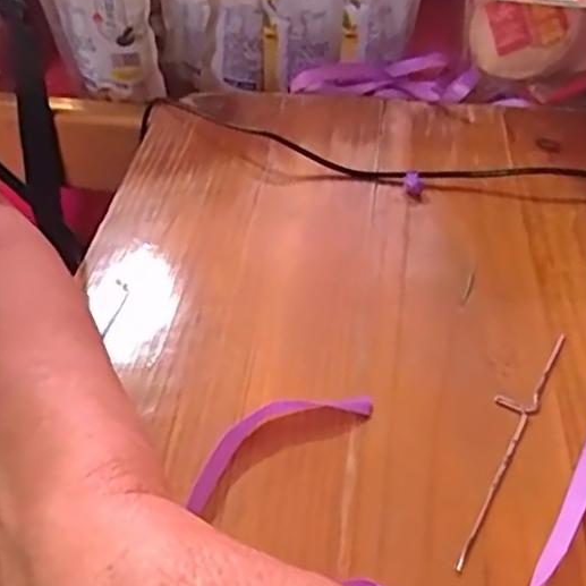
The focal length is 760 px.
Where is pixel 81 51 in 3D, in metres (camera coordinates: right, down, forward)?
(-0.155, -0.177, 0.559)

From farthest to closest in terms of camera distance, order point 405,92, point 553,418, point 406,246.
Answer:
point 405,92
point 406,246
point 553,418

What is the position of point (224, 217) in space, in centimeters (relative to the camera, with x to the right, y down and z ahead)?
(-3.6, -4.0, 40.1)

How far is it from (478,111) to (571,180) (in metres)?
0.10

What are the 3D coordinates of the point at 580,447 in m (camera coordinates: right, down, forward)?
(0.111, 0.059, 0.288)

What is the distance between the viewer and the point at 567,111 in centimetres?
48.5

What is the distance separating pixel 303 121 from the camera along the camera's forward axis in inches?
19.02

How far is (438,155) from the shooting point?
0.45 metres

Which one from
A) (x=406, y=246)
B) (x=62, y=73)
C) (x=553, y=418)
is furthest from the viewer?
(x=62, y=73)

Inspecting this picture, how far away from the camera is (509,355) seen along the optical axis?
1.054ft

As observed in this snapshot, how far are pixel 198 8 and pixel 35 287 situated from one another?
0.33m

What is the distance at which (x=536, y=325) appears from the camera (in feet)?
1.10

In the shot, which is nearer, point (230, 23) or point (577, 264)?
point (577, 264)

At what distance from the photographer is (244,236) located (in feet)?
1.27

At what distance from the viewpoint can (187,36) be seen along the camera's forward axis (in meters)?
0.56

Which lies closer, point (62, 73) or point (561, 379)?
point (561, 379)

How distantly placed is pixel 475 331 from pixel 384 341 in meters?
0.04

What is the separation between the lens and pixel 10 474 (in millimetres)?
203

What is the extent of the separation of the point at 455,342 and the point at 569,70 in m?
0.27

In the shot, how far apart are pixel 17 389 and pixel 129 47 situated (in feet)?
1.27

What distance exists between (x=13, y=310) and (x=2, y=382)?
1.39 inches

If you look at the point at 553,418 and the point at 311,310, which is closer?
the point at 553,418

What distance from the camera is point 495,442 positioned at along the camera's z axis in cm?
28.9
